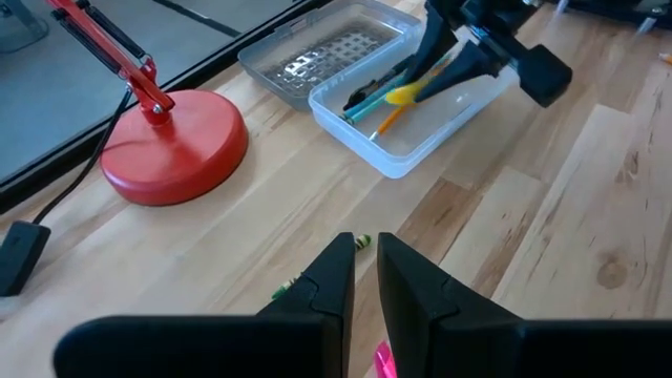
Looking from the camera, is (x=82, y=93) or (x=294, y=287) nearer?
(x=294, y=287)

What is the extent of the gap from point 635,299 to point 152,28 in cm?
301.1

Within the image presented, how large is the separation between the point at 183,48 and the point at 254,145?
7.594ft

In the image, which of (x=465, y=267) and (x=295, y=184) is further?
(x=295, y=184)

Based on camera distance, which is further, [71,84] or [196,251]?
[71,84]

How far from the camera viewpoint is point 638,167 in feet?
1.064

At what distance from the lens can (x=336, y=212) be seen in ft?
1.021

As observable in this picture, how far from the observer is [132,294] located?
275mm

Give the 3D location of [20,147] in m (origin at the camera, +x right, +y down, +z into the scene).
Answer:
(-1.669, -0.233, 1.767)

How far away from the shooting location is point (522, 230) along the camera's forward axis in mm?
290

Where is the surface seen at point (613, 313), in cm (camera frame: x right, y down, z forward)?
(20.1, 8.9, 24.5)

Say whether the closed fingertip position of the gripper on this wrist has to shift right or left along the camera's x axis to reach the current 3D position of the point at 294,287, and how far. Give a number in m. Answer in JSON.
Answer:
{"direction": "left", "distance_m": 0.019}

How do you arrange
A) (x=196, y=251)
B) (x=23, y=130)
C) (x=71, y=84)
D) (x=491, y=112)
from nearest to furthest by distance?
(x=196, y=251) < (x=491, y=112) < (x=23, y=130) < (x=71, y=84)

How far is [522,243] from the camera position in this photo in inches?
11.12

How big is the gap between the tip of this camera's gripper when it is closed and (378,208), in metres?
0.203

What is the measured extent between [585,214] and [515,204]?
0.059 m

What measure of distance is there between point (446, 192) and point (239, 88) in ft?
0.940

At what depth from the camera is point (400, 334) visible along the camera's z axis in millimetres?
81

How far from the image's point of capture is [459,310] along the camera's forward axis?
0.060 meters

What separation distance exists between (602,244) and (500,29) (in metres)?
0.199

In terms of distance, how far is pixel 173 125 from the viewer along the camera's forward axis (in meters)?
0.351

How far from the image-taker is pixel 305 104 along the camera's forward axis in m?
0.392

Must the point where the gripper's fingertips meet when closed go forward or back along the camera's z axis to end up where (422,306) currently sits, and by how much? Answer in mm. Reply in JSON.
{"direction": "back", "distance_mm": 43}

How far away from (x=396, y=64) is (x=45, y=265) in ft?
1.386

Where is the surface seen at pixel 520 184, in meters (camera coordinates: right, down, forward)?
(0.172, -0.007, 0.320)

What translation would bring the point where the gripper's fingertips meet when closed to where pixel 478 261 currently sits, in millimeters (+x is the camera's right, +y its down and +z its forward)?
(103, 38, 165)

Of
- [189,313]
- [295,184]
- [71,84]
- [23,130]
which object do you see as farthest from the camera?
[71,84]
